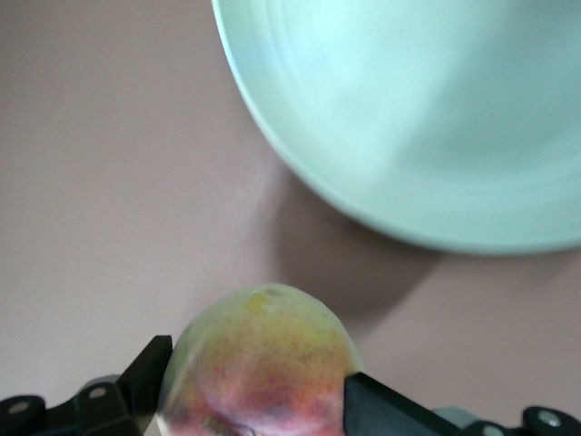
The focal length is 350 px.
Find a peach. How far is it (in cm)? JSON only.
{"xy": [259, 367], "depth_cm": 11.9}
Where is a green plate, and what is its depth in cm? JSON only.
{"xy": [428, 115], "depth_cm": 15.9}
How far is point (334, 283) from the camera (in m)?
0.20
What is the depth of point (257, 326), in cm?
12.5
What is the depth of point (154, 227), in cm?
22.3
